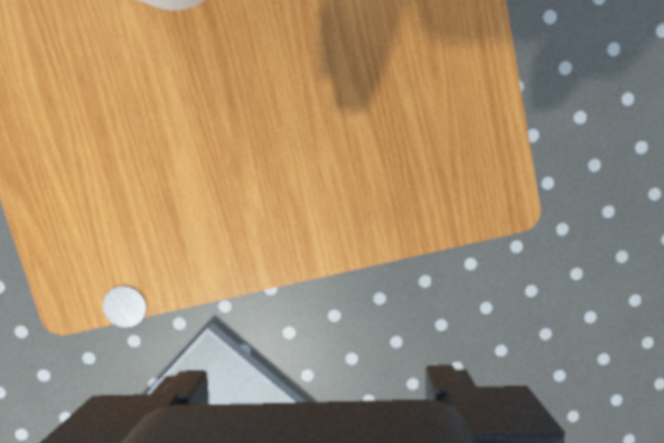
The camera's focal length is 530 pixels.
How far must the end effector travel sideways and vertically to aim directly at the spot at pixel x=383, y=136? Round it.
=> 0.03 m to the right / 0.09 m up.
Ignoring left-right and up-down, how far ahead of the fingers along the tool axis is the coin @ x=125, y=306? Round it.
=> Approximately 0.16 m.
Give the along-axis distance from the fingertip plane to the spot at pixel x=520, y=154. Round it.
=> Approximately 0.16 m.
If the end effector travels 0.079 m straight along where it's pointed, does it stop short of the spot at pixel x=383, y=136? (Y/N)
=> Y.
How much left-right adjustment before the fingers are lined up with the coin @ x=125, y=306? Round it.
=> 0.12 m to the left.
